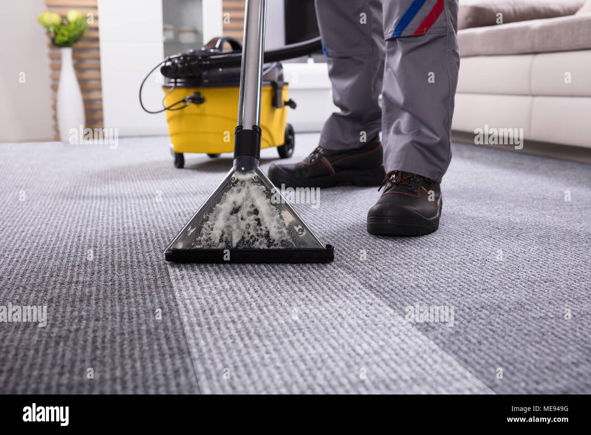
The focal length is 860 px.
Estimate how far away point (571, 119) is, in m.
2.40
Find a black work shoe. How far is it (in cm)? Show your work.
Position in the image: (333, 168)
Endpoints: (269, 176), (381, 162)
Apparent size = √((381 − 269)² + (176 − 162)²) = 113 px
True size ≈ 27.6 cm
Distance = focal length × true size / apparent size = 860 × 27.6 / 113 = 210.1 cm
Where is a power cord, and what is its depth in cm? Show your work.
Position in the image: (185, 100)
Endpoints: (142, 80), (201, 103)
Apparent size = √((201 − 142)² + (103 − 80)²) = 63 px
True size ≈ 17.9 cm
Distance = focal length × true size / apparent size = 860 × 17.9 / 63 = 244.3 cm
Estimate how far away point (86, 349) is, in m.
1.31
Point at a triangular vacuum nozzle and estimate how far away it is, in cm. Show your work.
Position in the image: (247, 227)
Endpoints: (185, 225), (331, 246)
Apparent size = √((331 − 185)² + (246 − 225)²) = 148 px
True size ≈ 26.5 cm
Distance = focal length × true size / apparent size = 860 × 26.5 / 148 = 154.0 cm
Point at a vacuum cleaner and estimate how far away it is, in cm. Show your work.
Position in the image: (219, 89)
Endpoints: (147, 110), (320, 48)
Apparent size = √((320 − 147)² + (110 − 48)²) = 184 px
True size ≈ 52.4 cm
Distance = focal length × true size / apparent size = 860 × 52.4 / 184 = 244.9 cm
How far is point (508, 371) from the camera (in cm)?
127.0
